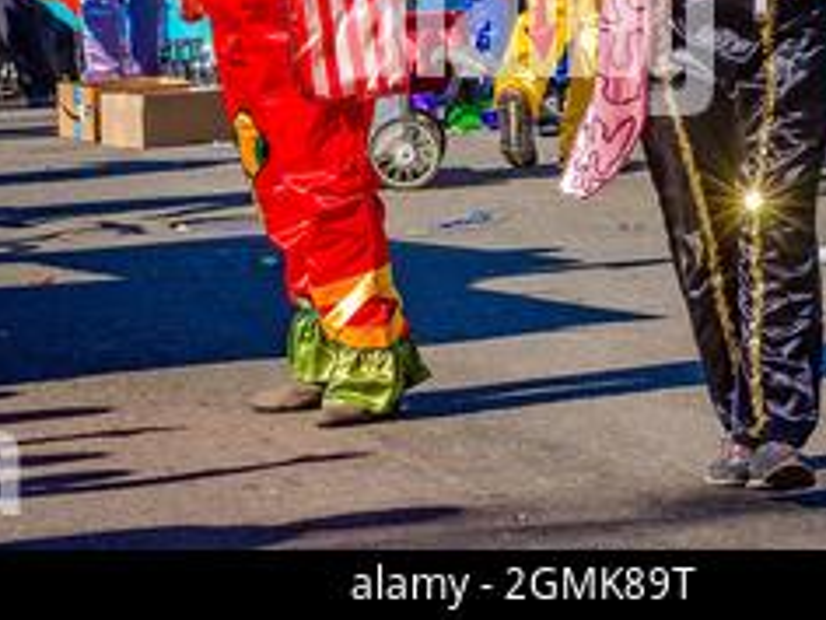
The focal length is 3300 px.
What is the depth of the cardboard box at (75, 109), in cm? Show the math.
Edges: (78, 81), (78, 142)
Real span ≈ 24.7 cm
Apparent span = 142 - 81 = 61 px
Distance = focal length × real span / apparent span = 3300 × 24.7 / 61 = 1336.2 cm
